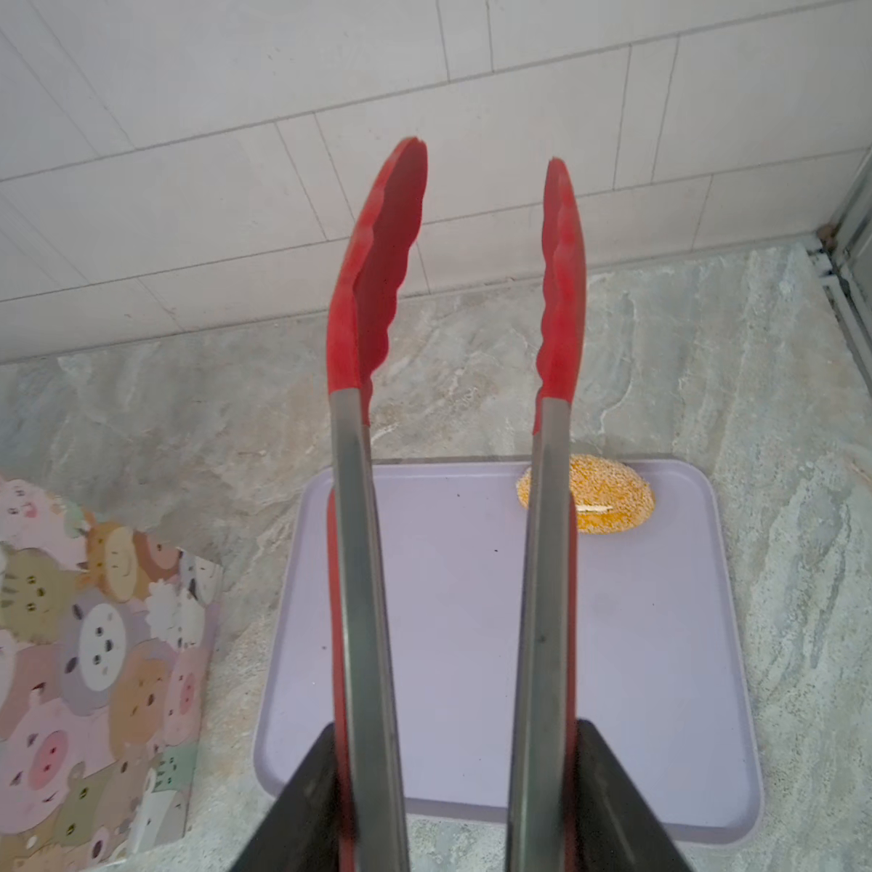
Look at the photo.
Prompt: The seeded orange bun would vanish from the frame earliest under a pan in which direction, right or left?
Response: Left

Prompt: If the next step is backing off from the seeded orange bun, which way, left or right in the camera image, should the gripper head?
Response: Left

